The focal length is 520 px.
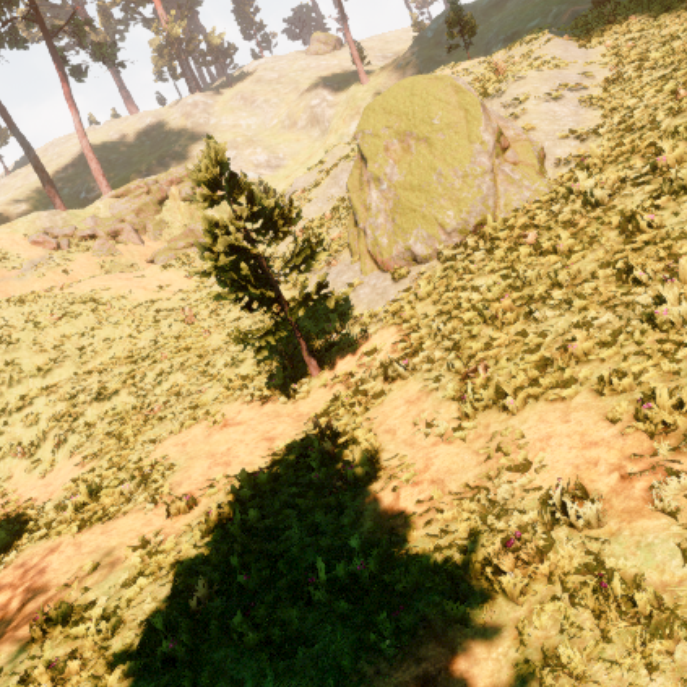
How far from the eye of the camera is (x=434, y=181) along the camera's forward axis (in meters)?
14.1

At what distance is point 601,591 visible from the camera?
16.0ft

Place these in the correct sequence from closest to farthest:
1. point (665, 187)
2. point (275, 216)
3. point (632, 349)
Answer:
point (632, 349) < point (665, 187) < point (275, 216)

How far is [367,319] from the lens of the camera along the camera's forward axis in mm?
13711

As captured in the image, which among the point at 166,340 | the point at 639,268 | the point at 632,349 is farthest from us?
the point at 166,340

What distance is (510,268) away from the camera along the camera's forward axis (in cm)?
1174

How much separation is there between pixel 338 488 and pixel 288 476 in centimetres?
133

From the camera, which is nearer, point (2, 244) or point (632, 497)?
point (632, 497)

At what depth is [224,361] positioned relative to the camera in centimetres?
1627

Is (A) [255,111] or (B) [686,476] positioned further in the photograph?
(A) [255,111]

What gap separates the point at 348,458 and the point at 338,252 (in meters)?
10.1

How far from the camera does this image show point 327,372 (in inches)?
527

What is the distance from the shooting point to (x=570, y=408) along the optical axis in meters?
7.39

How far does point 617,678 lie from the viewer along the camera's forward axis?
429 centimetres

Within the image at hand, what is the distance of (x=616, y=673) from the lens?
4317 mm

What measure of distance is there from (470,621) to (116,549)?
675 centimetres

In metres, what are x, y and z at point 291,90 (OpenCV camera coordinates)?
(-6.11, -29.50, 58.46)

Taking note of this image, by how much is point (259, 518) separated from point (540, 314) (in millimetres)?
6090

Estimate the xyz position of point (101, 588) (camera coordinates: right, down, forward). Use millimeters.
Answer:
(-3838, 3843, 8242)

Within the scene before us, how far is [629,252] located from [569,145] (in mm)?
6425

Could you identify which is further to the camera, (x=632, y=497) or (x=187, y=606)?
(x=187, y=606)

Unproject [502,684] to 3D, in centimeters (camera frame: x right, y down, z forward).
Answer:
(134, 289, 467)

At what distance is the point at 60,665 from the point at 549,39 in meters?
24.8
